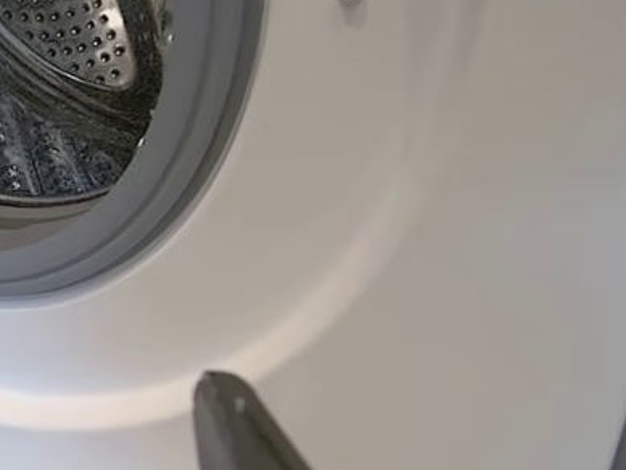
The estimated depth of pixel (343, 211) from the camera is 12.1 inches.
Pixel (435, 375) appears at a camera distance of 12.8 inches.
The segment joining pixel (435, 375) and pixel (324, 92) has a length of 4.6 inches.
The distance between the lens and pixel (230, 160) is 12.2 inches.
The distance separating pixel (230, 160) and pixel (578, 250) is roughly 4.6 inches.
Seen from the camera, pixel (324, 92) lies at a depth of 11.2 inches.
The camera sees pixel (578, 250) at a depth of 11.2 inches.
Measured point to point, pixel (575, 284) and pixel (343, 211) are 3.0 inches apart.
